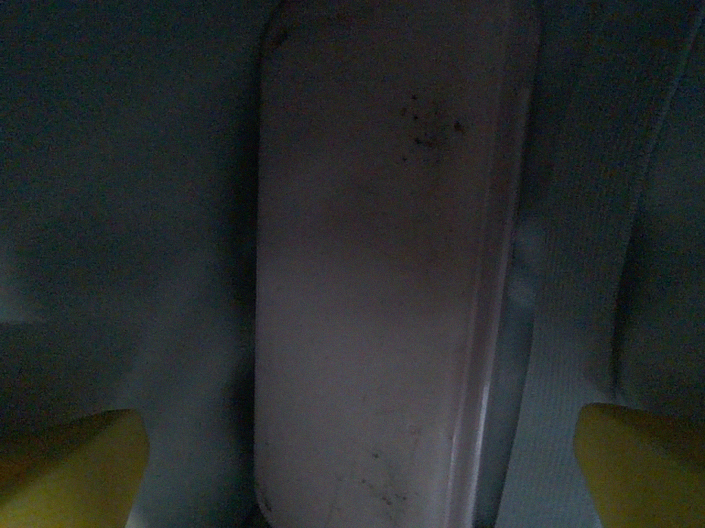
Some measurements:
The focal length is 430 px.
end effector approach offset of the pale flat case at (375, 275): 0.006 m.
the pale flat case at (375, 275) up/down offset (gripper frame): 0.034 m up.
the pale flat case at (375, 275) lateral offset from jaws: 0.003 m right.
